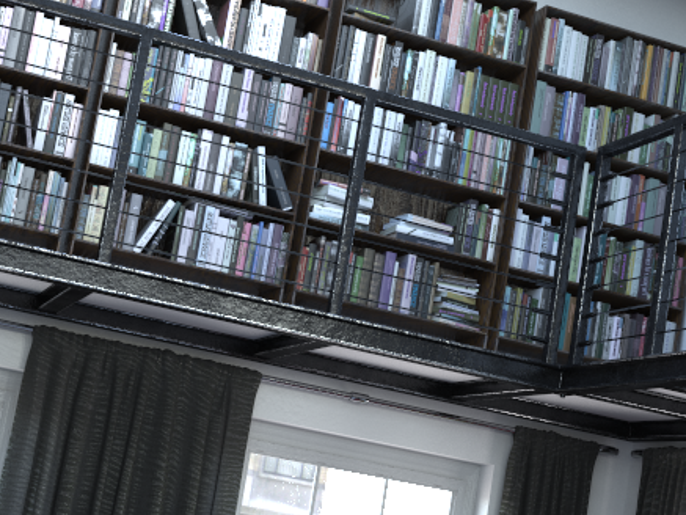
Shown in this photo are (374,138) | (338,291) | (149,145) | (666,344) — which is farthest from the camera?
(666,344)

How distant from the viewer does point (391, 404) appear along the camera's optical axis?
228 inches

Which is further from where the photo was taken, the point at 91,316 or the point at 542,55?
the point at 542,55

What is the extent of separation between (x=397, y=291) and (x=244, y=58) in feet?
4.28

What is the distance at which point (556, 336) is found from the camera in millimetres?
5149

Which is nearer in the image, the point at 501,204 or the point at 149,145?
the point at 149,145

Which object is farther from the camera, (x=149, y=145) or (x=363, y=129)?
(x=149, y=145)

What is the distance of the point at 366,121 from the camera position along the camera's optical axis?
16.4ft

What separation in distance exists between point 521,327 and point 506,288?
176 millimetres

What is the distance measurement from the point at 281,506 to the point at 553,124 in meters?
1.99

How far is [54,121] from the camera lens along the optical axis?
5.25 meters

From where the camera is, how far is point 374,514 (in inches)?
234

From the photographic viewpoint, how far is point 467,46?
5.94 meters

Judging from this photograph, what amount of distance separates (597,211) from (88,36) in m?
2.03

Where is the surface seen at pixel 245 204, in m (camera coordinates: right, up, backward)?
(-0.38, 0.21, -5.48)

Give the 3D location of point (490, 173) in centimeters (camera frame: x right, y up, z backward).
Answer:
(61, 35, -589)

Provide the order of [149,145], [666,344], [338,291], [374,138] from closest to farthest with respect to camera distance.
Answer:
[338,291] → [149,145] → [374,138] → [666,344]

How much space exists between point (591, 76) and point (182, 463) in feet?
8.01

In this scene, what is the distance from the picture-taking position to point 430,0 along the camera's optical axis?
19.4 ft

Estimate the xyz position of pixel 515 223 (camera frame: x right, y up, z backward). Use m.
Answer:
(0.71, 0.14, -5.91)

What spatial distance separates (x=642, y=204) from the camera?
6.17 meters

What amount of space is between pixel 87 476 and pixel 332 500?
44.5 inches

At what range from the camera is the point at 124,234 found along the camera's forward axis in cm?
528
